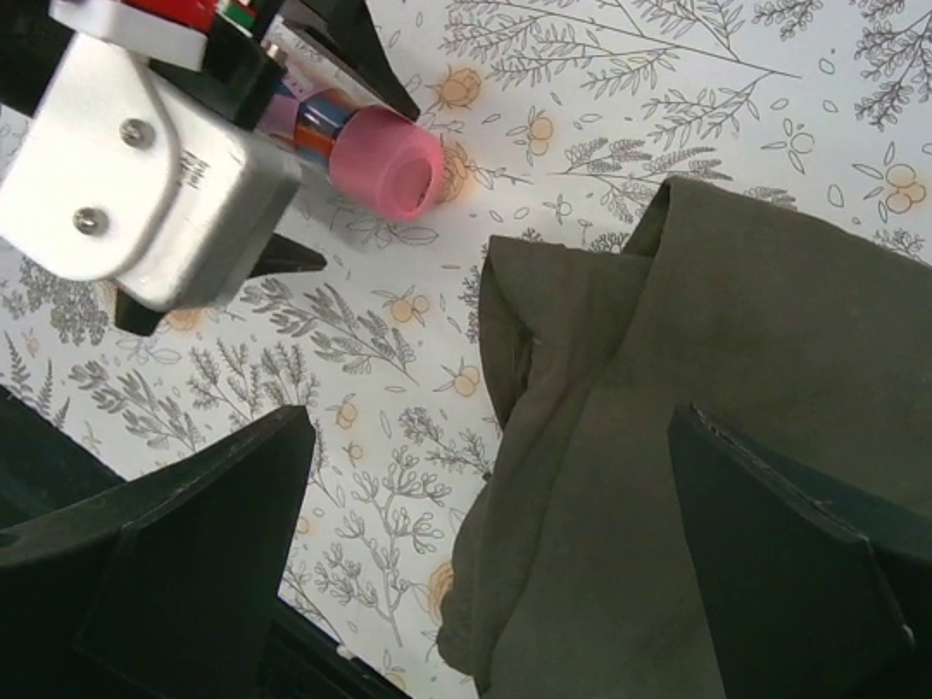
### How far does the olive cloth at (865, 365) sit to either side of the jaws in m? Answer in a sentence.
The horizontal offset in the image from the tool tip to the olive cloth at (865, 365) is 0.129 meters right.

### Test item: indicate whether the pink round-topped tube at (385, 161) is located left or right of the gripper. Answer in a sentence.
The lateral correction needed for the pink round-topped tube at (385, 161) is to the left.

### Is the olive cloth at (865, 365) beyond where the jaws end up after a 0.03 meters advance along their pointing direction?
yes

